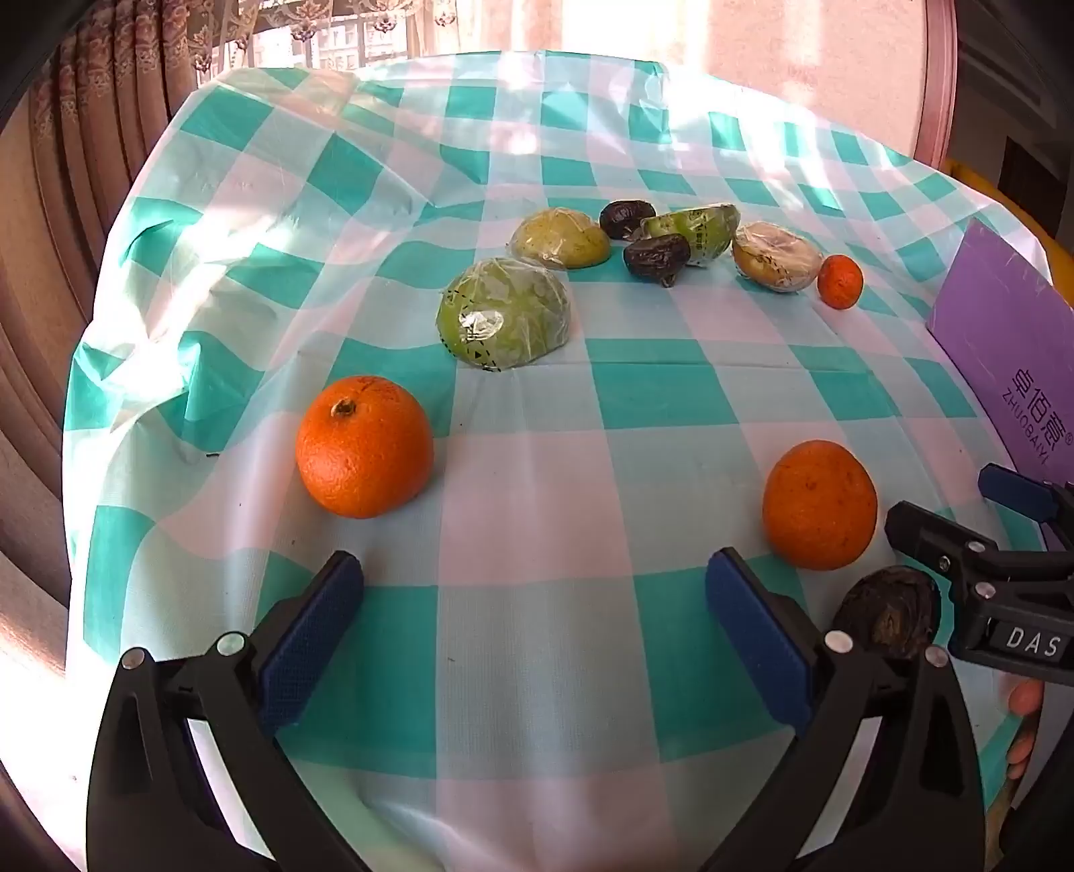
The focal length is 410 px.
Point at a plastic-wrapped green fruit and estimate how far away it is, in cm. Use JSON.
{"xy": [505, 313], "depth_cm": 15.8}
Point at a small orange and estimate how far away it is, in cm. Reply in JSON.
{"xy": [840, 280], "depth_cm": 20.1}
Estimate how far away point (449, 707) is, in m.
0.09
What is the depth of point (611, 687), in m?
0.09
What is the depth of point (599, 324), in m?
0.19
